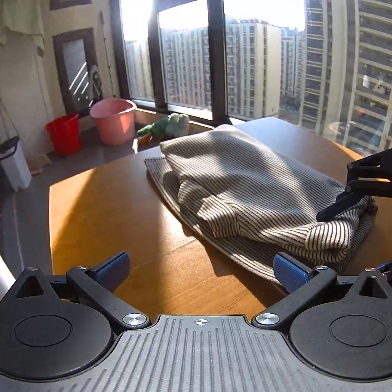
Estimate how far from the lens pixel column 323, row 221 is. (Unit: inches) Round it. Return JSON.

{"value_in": 9}

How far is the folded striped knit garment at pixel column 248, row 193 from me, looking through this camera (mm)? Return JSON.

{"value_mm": 277}

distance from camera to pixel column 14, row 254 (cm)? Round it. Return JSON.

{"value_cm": 88}

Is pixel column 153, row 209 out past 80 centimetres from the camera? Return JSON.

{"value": false}

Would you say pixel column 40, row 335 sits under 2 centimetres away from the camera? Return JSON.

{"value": false}

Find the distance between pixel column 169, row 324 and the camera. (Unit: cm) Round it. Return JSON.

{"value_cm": 6}

